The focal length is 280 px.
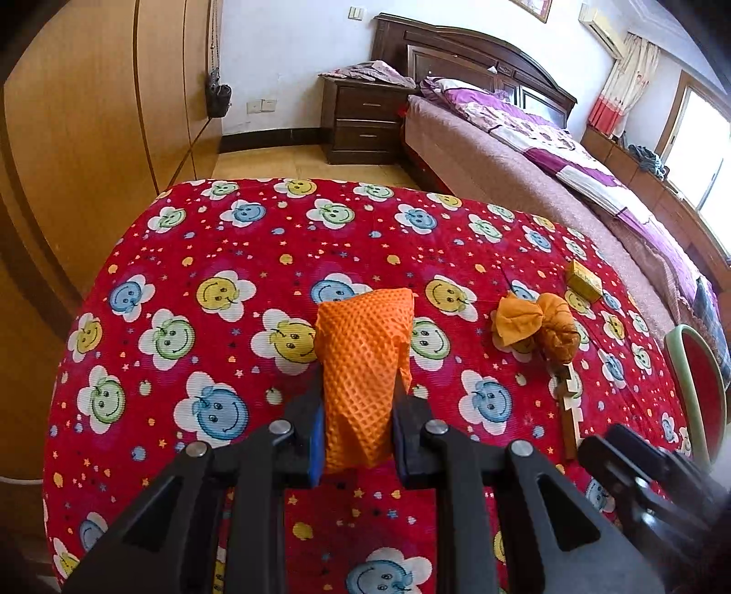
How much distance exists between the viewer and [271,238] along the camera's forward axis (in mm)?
195

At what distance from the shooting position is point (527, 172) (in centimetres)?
76.6

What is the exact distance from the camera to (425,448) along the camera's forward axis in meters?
0.073

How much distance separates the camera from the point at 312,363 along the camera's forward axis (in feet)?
0.459

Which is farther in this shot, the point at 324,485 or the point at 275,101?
the point at 275,101

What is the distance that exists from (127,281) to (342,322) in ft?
0.553

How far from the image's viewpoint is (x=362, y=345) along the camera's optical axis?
10.0 cm

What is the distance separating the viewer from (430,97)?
1246 mm

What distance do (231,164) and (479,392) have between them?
1.707m

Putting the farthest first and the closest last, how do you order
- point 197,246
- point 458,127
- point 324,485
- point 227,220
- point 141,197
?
point 458,127
point 141,197
point 227,220
point 197,246
point 324,485

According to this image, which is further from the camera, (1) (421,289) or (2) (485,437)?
(1) (421,289)

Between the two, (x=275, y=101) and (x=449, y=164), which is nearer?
(x=449, y=164)

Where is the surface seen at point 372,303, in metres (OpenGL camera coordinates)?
(0.004, -0.001, -0.114)

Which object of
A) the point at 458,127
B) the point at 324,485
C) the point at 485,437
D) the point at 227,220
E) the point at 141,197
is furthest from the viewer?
the point at 458,127

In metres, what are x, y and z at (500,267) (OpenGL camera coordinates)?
(0.115, 0.029, -0.213)

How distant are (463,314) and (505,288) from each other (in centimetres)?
5.6

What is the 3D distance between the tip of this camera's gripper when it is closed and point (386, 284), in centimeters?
7.0

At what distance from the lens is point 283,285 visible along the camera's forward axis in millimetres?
169

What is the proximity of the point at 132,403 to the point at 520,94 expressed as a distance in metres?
2.586

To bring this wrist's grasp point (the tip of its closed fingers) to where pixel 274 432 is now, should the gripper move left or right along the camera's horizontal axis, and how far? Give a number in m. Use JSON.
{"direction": "left", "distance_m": 0.025}

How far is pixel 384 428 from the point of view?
8.8 cm

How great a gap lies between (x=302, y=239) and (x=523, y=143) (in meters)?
1.204

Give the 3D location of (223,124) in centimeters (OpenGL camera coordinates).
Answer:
(-85.4, 109.9, -132.3)

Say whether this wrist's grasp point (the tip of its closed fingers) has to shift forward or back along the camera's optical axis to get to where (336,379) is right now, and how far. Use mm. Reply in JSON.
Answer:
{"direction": "back", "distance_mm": 38}

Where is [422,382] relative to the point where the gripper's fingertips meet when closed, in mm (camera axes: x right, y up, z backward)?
(32, -7, -11)

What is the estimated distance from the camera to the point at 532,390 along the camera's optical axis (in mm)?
147

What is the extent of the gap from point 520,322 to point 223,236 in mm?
216
